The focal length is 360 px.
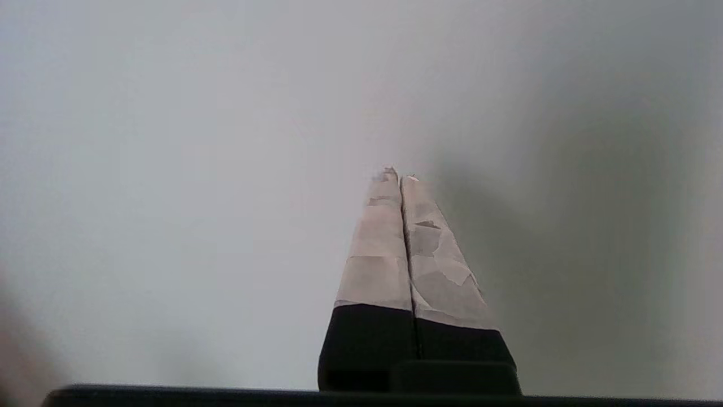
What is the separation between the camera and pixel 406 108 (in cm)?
25.1

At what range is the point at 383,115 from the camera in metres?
0.26

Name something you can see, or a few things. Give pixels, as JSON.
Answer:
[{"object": "frosted door panel", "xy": [169, 169]}]

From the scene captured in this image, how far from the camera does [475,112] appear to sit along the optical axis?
0.24 meters
